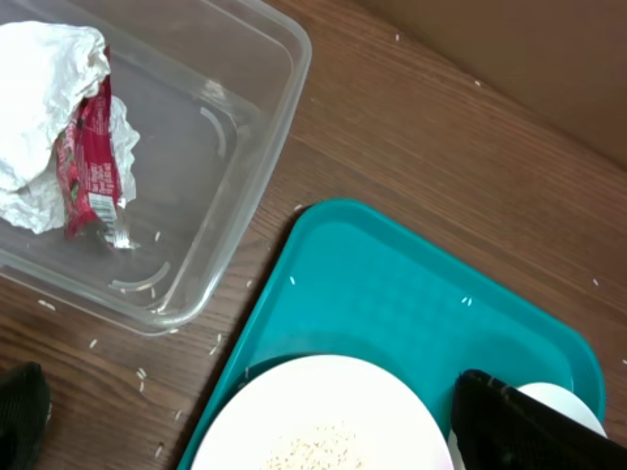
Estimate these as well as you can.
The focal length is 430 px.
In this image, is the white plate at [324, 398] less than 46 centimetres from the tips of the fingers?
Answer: Yes
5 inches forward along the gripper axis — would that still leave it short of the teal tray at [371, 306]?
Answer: Yes
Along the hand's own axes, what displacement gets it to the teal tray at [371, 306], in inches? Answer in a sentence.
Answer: In the tool frame, the offset from the fingertips to the teal tray at [371, 306] is 3.6 inches right, 4.7 inches down and 7.8 inches forward.
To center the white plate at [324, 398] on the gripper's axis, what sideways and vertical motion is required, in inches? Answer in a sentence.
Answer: The sideways and vertical offset from the gripper's axis to the white plate at [324, 398] is 2.0 inches right and 6.1 inches down.
